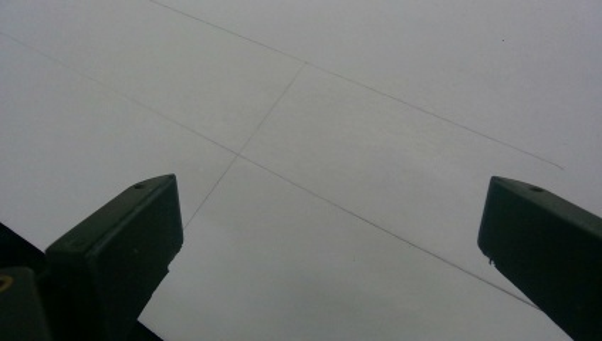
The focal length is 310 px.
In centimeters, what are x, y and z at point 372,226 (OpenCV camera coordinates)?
(4.3, 3.4, 18.5)

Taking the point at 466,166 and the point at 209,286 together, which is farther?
the point at 466,166

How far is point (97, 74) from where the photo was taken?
24.0 centimetres

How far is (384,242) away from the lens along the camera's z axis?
18.1 centimetres

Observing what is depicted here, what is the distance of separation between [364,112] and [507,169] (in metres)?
0.100

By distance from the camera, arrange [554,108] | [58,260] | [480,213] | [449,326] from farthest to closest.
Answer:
[554,108] > [480,213] > [449,326] > [58,260]

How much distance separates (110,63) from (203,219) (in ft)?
0.518

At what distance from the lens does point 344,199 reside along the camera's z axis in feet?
0.631

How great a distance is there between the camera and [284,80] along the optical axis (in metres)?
0.233

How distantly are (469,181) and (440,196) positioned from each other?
0.89 inches

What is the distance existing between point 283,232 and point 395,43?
175mm

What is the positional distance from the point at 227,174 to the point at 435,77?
0.168 meters

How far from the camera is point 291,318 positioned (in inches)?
6.48

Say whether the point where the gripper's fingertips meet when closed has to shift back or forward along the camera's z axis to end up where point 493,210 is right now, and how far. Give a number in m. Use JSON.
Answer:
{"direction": "back", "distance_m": 0.027}

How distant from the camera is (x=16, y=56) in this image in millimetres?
249

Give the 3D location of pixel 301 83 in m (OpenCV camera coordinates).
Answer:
(0.001, -0.065, 0.232)

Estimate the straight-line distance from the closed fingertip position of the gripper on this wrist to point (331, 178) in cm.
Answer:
8.7

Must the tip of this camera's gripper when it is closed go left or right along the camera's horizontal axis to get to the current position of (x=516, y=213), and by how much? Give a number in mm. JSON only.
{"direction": "right", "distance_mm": 46}

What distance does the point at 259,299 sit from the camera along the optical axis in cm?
16.9

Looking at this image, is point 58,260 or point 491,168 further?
point 491,168

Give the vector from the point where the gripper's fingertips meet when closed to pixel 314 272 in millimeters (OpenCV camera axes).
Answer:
(-1, 51, 62)

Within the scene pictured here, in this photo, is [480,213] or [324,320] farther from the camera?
[480,213]

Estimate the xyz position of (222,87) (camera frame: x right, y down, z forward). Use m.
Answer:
(-0.059, -0.062, 0.232)

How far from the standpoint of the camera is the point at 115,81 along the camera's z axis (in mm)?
236

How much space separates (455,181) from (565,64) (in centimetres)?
14.2

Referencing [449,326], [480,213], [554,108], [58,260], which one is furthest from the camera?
[554,108]

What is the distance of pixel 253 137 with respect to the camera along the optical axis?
0.213m
